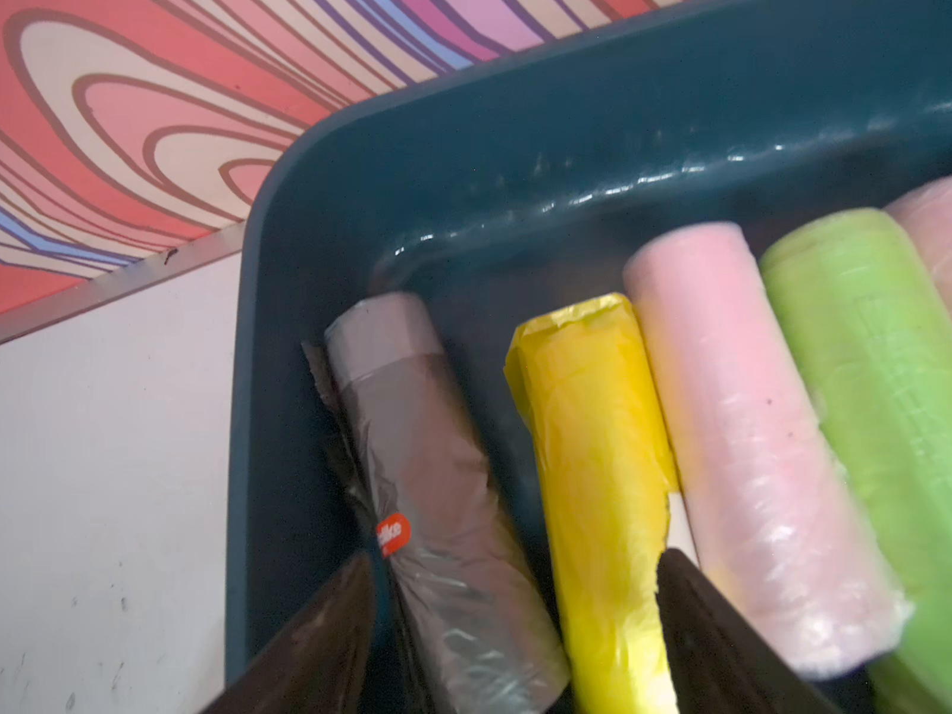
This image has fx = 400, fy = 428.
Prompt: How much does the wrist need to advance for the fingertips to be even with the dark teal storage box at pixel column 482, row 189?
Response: 5.5 in

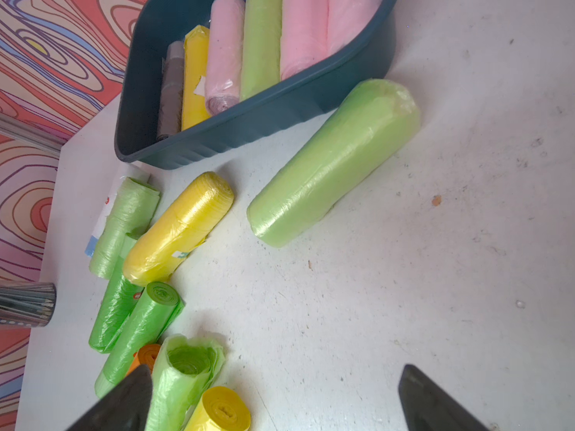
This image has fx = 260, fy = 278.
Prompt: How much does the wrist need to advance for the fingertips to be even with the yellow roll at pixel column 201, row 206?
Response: 7.9 in

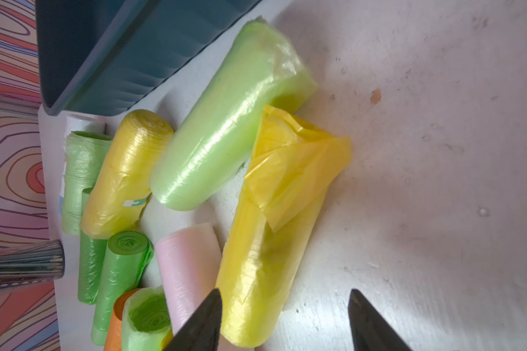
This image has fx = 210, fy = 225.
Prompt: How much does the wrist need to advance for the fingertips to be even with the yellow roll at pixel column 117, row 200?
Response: 5.2 in

